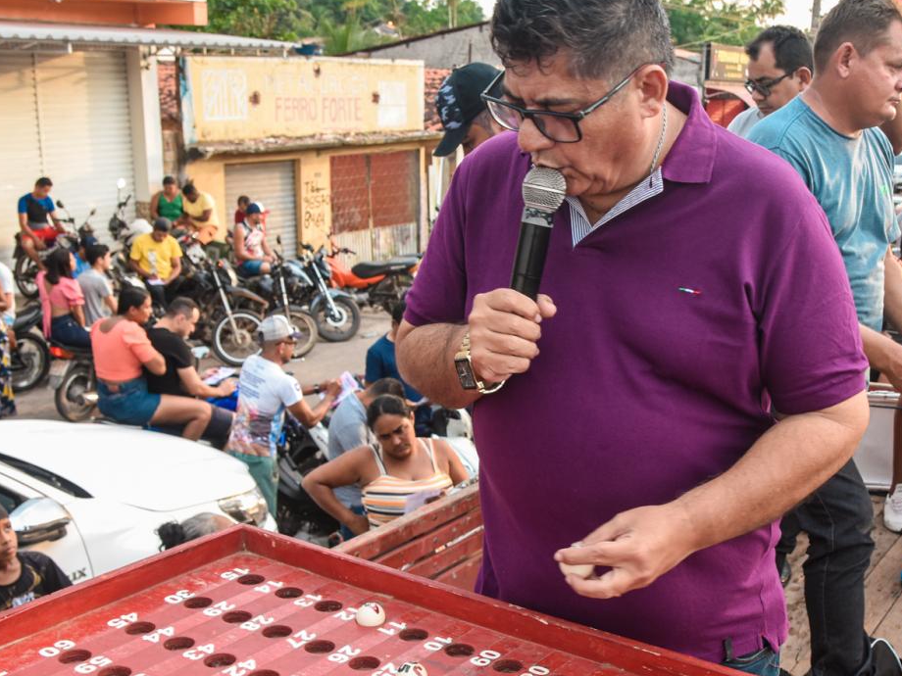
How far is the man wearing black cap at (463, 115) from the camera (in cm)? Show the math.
Opposite edges: (469, 63), (465, 152)
Actual size ≈ 32.6 cm
Size in the image = sqrt((469 - 465)^2 + (152 - 63)^2) = 89 px
Focal length ≈ 1160 px
Distance from the camera = focal length * actual size / size in the image = 1160 * 32.6 / 89 = 424.9 cm
